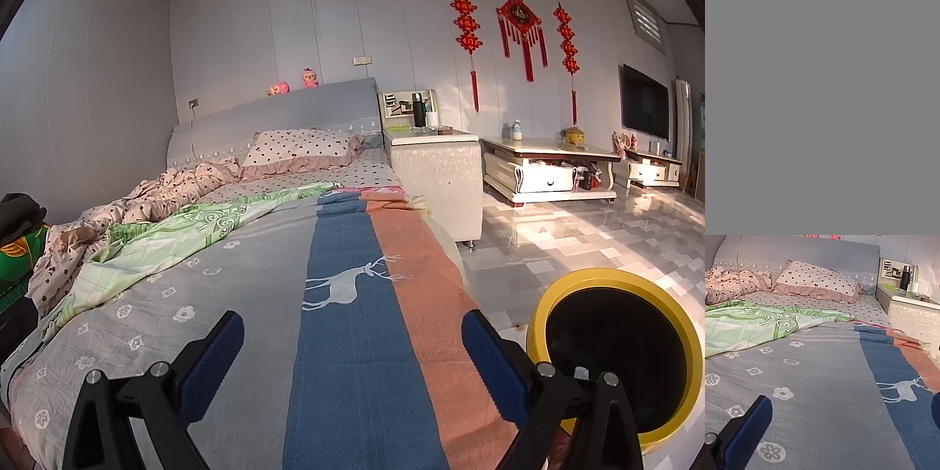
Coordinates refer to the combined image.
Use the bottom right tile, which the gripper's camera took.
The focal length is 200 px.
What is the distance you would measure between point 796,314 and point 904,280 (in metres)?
1.435

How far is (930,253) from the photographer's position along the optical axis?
202.3cm

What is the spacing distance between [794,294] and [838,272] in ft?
1.944

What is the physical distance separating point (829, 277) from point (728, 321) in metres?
1.214

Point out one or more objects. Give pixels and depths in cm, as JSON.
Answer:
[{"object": "bed", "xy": [819, 411], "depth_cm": 38.8}]

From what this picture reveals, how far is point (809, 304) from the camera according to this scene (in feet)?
4.901

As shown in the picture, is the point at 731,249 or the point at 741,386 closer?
the point at 741,386

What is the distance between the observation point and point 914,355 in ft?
2.062

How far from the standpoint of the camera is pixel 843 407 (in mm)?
406

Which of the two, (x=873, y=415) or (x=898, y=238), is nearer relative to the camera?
(x=873, y=415)

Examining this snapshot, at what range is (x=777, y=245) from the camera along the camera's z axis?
201.4cm

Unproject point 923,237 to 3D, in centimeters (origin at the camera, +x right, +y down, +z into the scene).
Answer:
(122.1, -144.0, 195.2)

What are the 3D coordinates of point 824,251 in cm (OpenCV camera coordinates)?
(-0.4, -109.1, 198.2)

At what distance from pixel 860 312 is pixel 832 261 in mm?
948

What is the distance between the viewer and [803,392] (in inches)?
17.53

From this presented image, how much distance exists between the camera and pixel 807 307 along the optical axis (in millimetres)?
1380

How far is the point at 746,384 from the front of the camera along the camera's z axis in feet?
1.467

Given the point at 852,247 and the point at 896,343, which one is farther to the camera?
the point at 852,247
